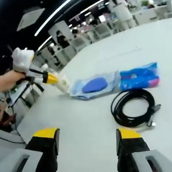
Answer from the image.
### How far is it from the cup near (62, 83) over to the bag near (115, 81)? Reply in plain English.
In the real scene, the cup near (62, 83) and the bag near (115, 81) are separated by 0.22 meters, point to point.

### What distance separates the cup near (62, 83) from the camera? Reply in plain English.
Along the camera's viewing axis, the cup near (62, 83) is 0.41 meters out.

### What distance is the bag near (115, 81) from the camera at? Reply in plain English.
The z-distance from the camera to the bag near (115, 81) is 0.31 meters.

### The surface at (30, 8) — depth? Reply in plain English.
From the viewpoint of this photo, the surface at (30, 8) is 1.94 meters away.

